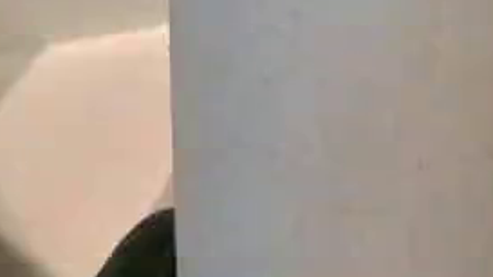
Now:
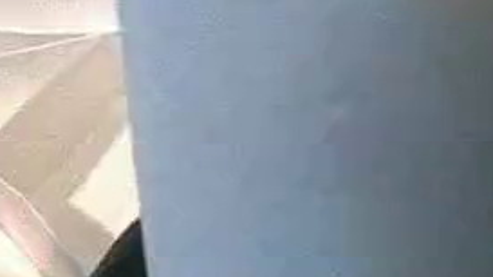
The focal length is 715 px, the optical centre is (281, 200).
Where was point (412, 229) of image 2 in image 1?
out of view
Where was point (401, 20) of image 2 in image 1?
out of view
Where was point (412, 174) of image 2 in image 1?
out of view
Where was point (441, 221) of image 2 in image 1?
out of view
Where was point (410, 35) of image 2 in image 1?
out of view
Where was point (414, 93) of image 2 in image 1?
out of view
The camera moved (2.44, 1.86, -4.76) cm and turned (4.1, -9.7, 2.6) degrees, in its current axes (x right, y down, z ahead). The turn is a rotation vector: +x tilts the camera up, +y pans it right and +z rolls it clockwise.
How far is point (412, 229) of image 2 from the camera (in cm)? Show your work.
In image 1: out of view, so can't triangulate
Estimated depth ≈ 5.0 cm
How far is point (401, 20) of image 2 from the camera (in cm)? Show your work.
In image 1: out of view, so can't triangulate
Estimated depth ≈ 4.2 cm
